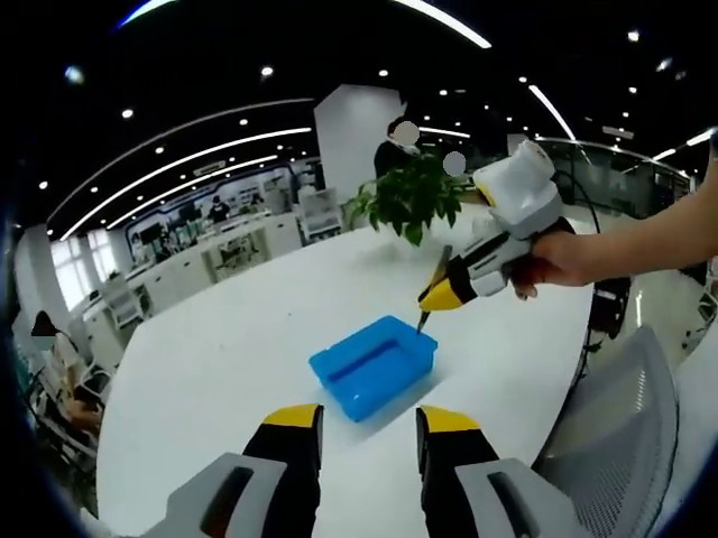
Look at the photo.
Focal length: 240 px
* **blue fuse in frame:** NO.
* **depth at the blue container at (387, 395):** 31.2 cm.
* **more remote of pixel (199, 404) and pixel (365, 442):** Pixel (199, 404).
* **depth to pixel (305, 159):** 462.1 cm.
